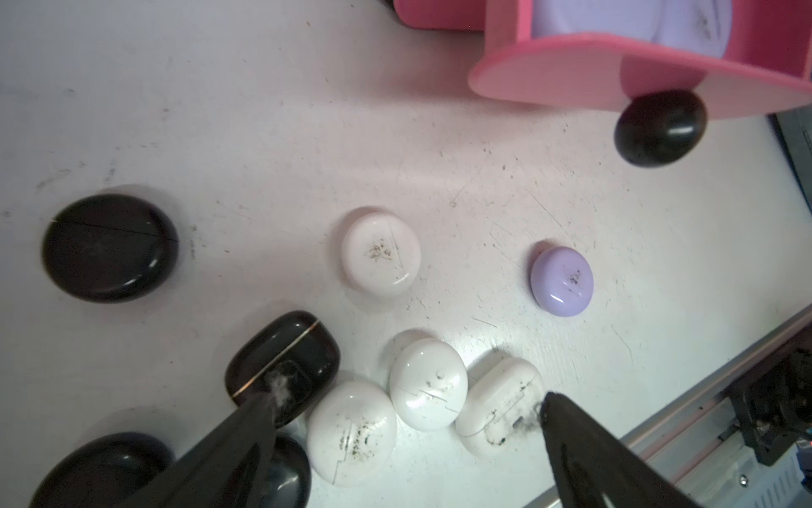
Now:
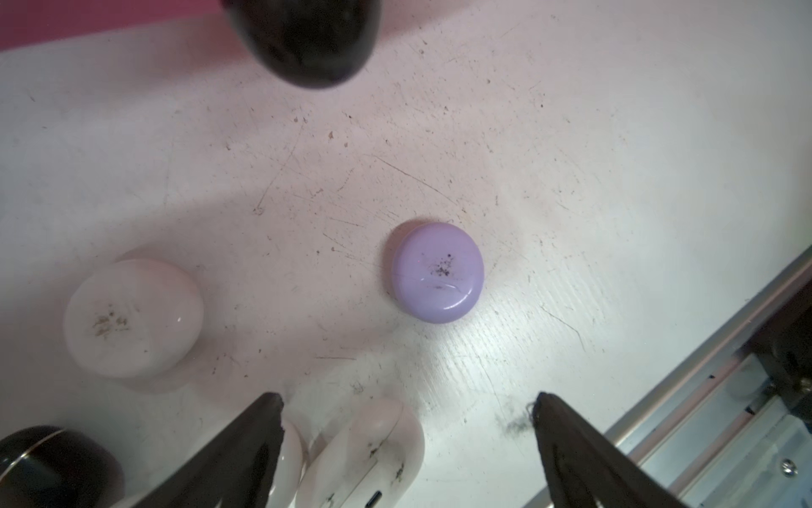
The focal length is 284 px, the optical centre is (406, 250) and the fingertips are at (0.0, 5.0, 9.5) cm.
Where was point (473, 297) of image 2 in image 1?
[587, 303]
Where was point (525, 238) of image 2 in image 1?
[608, 275]
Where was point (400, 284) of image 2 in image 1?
[545, 281]
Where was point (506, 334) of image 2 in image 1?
[588, 338]
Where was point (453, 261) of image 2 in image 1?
[580, 275]
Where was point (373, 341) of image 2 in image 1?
[509, 318]
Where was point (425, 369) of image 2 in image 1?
[538, 348]
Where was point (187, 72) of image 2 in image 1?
[425, 94]
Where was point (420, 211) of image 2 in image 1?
[549, 236]
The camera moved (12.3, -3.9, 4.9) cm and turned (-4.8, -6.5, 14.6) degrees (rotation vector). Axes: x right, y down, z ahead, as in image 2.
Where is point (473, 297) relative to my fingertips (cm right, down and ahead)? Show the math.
Same point in image 1: (587, 303)
Lens distortion: small
With the camera's turn undone = (587, 303) rotated by (4.8, 6.5, -14.6) degrees = (640, 227)
Parallax in x = 640 − 473 = 167 px
Pixels from centre = 640 − 406 = 234 px
Depth = (focal length × move right − pixels from centre × move ahead) / parallax = (284 × 12.3 − 234 × 4.9) / 167 = (3493.2 − 1146.6) / 167 = 2346.6 / 167 = 14.1 cm
Right of the camera = (x − centre x) × depth / focal length = (473 − 406) × 14.1 / 284 = 3.3 cm
Down from the camera = (y − centre y) × depth / focal length = (297 − 250) × 14.1 / 284 = 2.3 cm
Offset = (right, down, depth) − fingertips = (3.3, 2.3, 14.1) − (0.0, 5.0, 9.5) = (3.3, -2.7, 4.6) cm
Would the fingertips close on that exact spot? no
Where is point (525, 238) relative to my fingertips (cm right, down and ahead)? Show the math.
Same point in image 1: (608, 275)
Lens distortion: small
With the camera's turn undone = (608, 275) rotated by (4.8, 6.5, -14.6) degrees = (658, 191)
Parallax in x = 658 − 525 = 133 px
Pixels from centre = 658 − 406 = 252 px
Depth = (focal length × move right − pixels from centre × move ahead) / parallax = (284 × 12.3 − 252 × 4.9) / 133 = (3493.2 − 1234.8) / 133 = 2258.4 / 133 = 17.0 cm
Right of the camera = (x − centre x) × depth / focal length = (525 − 406) × 17.0 / 284 = 7.1 cm
Down from the camera = (y − centre y) × depth / focal length = (238 − 250) × 17.0 / 284 = -0.7 cm
Offset = (right, down, depth) − fingertips = (7.1, -0.7, 17.0) − (0.0, 5.0, 9.5) = (7.1, -5.7, 7.5) cm
Would the fingertips close on that exact spot? no
